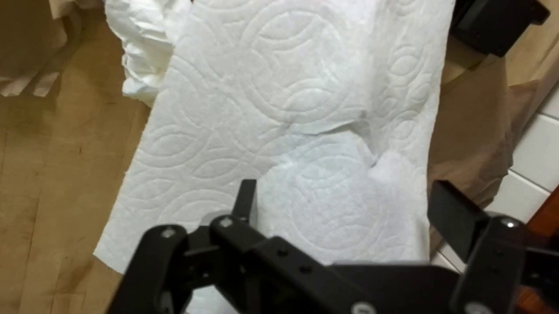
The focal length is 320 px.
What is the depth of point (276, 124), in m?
0.158
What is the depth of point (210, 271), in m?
0.115
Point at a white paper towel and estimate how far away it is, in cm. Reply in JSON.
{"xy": [298, 100], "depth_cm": 15.5}
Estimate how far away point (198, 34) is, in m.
0.152
